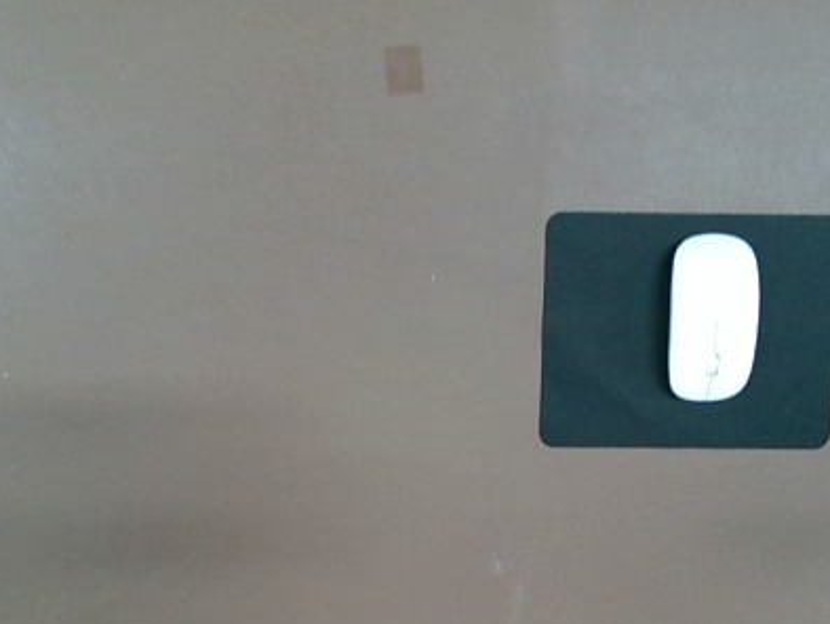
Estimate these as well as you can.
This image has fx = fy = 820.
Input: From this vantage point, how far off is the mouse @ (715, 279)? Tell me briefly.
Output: 54.7 cm, roughly.
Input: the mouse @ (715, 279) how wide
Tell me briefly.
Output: About 5.9 cm, judging by the image.
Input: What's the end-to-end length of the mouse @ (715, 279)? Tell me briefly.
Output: Roughly 11.4 cm.
